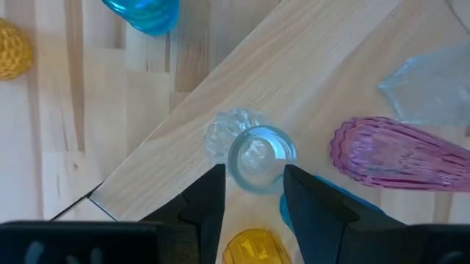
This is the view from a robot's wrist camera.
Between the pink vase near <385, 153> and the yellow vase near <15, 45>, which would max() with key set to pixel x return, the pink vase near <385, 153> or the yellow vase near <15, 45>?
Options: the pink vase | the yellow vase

the pink vase

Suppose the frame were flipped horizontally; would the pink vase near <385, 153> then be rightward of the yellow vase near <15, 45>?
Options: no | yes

no

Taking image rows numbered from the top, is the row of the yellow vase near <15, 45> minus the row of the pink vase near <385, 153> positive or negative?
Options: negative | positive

negative

